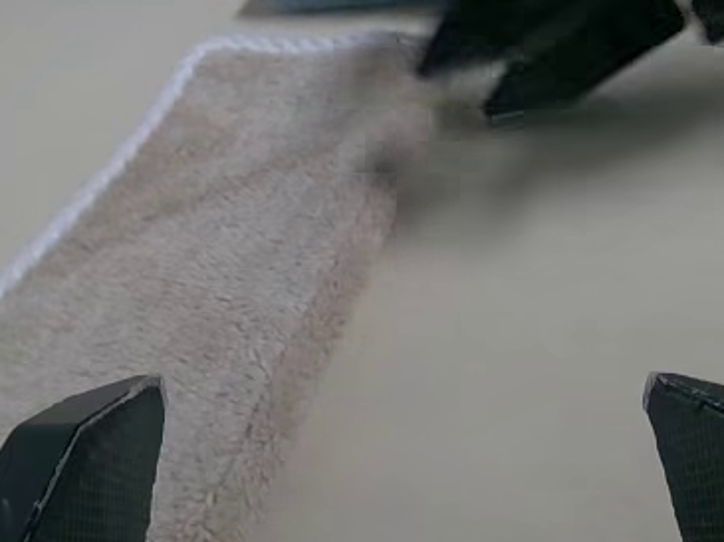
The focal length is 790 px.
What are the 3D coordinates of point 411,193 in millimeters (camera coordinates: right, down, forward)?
(15, -24, 253)

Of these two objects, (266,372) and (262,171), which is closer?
(266,372)

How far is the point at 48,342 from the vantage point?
21.9 cm

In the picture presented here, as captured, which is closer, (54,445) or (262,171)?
(54,445)

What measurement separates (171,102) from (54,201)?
0.240 ft

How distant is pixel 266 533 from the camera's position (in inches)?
6.40

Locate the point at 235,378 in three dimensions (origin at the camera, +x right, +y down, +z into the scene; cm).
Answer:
(-3.3, 2.8, 19.8)

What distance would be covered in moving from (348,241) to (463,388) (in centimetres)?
6.7

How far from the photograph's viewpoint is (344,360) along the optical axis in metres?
0.200

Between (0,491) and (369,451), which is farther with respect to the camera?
(369,451)

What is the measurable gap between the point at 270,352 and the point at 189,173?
4.01 inches

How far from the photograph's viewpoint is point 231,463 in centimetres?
17.7

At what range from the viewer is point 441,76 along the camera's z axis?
10.45 inches

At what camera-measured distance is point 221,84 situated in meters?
0.338

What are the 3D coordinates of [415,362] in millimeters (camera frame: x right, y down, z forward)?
(13, 23, 198)

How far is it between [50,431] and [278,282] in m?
0.152

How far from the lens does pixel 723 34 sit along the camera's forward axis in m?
0.243

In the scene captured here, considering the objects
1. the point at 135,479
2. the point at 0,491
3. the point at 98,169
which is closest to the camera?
the point at 0,491

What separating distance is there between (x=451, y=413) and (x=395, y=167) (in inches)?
4.16

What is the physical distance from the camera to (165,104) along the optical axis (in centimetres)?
32.8

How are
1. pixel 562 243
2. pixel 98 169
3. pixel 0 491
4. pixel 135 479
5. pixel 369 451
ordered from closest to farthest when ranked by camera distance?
pixel 0 491 → pixel 135 479 → pixel 369 451 → pixel 562 243 → pixel 98 169

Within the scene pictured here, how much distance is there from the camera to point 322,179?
26.5 centimetres

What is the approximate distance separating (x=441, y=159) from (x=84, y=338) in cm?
12.8
